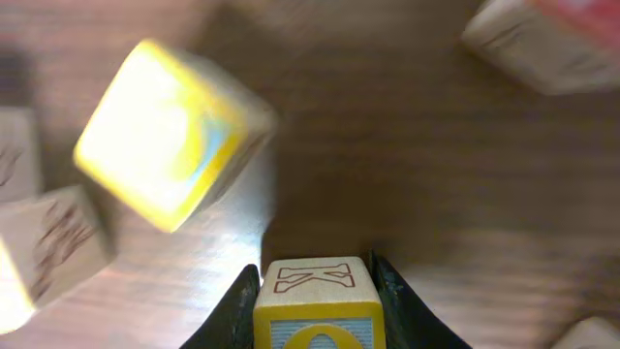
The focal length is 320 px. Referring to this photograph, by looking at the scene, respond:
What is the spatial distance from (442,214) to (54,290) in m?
0.112

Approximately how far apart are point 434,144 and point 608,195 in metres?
0.049

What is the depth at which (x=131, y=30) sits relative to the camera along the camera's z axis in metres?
0.092

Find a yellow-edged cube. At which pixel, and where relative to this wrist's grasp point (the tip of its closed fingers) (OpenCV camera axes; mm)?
(315, 305), offset (2, -6, -26)

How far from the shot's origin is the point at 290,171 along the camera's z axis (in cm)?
9.4

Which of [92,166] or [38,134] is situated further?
[38,134]

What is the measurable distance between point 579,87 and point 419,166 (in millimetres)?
42

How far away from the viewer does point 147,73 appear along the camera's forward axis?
0.203ft

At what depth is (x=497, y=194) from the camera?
88 millimetres

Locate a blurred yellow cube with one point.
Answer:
(165, 136)

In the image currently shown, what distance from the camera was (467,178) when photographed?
8.8cm

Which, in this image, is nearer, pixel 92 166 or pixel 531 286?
pixel 92 166

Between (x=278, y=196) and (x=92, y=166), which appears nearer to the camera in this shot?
(x=92, y=166)

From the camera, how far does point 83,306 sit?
0.367 ft

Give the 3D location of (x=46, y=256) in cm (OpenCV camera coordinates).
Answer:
(-7.3, 2.3, 8.8)

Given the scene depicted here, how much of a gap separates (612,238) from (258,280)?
0.325ft

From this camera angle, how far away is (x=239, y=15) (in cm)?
8.8

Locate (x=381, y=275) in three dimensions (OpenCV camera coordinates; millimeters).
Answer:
(19, 26, 80)

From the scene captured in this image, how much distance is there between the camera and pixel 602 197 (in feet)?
0.280
